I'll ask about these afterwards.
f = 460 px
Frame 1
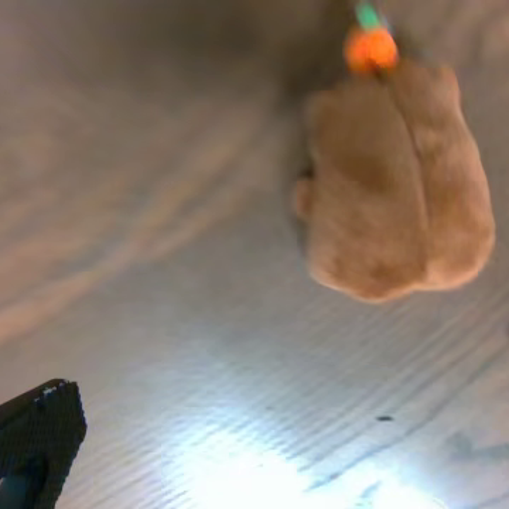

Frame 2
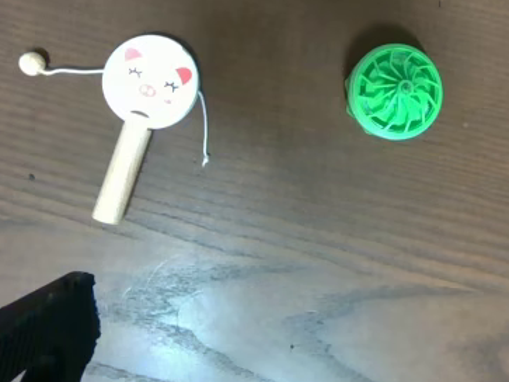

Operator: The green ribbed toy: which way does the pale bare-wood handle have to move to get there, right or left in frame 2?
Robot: Right.
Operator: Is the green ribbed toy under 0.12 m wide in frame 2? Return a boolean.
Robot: True
